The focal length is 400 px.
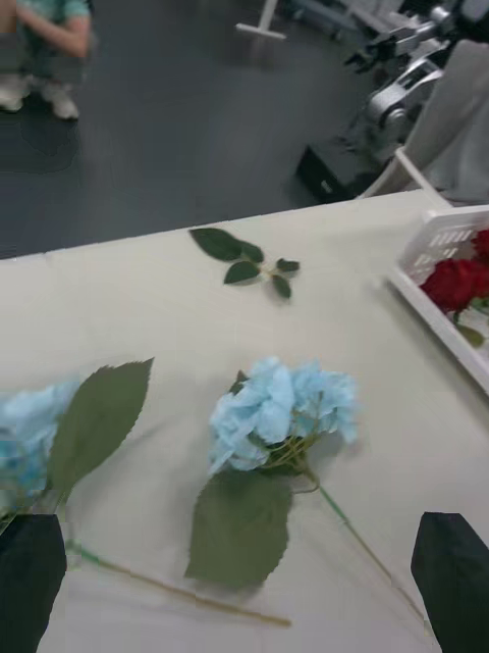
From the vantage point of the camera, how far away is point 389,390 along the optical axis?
489 millimetres

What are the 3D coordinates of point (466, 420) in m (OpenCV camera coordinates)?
(0.284, 0.119, 0.503)

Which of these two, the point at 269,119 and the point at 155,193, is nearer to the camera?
the point at 155,193

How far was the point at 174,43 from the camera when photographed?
3006 mm

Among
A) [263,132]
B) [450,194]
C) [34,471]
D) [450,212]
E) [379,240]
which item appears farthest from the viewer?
[263,132]

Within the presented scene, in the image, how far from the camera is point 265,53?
11.798ft

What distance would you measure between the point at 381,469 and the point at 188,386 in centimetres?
21.8

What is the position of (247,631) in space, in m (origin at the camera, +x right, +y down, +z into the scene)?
(0.004, 0.222, 0.288)

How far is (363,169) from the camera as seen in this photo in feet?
7.546

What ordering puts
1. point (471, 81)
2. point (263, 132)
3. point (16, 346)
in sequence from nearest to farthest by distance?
1. point (16, 346)
2. point (471, 81)
3. point (263, 132)

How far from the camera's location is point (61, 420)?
0.245 meters

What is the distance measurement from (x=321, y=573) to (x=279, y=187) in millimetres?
2160

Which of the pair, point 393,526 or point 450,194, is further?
point 450,194

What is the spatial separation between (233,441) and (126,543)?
0.364ft

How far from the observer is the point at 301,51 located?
403.5 cm

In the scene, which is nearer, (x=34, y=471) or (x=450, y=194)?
(x=34, y=471)

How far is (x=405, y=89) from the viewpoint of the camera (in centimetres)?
184.8

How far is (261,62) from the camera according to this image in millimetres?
3412

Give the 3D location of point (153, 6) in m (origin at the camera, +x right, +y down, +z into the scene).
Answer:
(-0.751, -2.708, 3.337)

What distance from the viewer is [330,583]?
0.328m

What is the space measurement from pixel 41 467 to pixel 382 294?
0.508 meters

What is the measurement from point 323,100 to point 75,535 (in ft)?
12.459

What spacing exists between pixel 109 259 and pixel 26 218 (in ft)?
4.114
